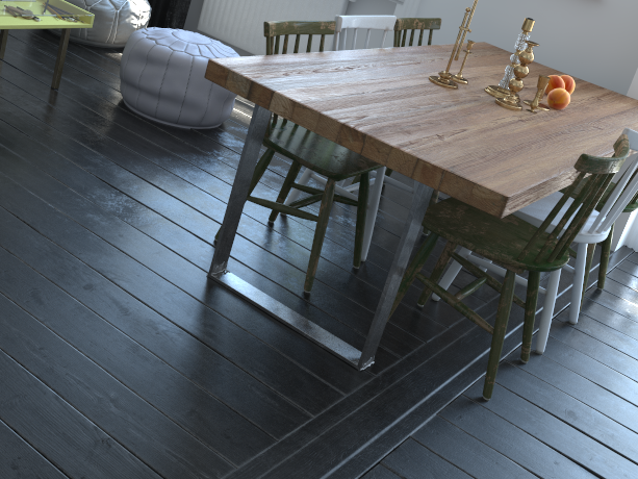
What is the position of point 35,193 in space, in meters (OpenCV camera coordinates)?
(-1.02, -0.16, 3.24)

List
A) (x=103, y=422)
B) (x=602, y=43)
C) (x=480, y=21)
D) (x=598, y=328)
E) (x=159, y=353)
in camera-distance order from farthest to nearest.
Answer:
(x=480, y=21), (x=602, y=43), (x=598, y=328), (x=159, y=353), (x=103, y=422)

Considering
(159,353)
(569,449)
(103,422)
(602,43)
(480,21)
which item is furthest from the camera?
(480,21)

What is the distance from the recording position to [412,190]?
382 centimetres

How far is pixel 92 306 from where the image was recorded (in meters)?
2.68

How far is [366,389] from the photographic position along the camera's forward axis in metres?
2.72

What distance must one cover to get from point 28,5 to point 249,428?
10005mm

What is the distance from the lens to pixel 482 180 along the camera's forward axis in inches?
95.2

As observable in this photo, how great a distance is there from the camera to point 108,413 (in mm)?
2268

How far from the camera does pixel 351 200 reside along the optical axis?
11.1 ft

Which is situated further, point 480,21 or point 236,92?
point 480,21

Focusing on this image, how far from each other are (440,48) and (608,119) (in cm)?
81

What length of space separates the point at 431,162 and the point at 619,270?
2158 millimetres

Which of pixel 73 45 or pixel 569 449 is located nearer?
pixel 569 449

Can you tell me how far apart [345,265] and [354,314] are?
373mm

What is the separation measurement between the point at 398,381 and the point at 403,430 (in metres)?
0.24

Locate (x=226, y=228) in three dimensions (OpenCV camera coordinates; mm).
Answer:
(-303, -36, 2990)

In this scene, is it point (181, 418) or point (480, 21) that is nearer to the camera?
point (181, 418)

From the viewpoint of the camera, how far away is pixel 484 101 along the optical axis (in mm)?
3334

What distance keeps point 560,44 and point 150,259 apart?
257cm

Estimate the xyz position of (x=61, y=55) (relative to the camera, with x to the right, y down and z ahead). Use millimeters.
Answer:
(-1224, -872, 4237)

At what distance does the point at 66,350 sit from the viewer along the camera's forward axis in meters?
2.45

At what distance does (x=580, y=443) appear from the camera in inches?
111
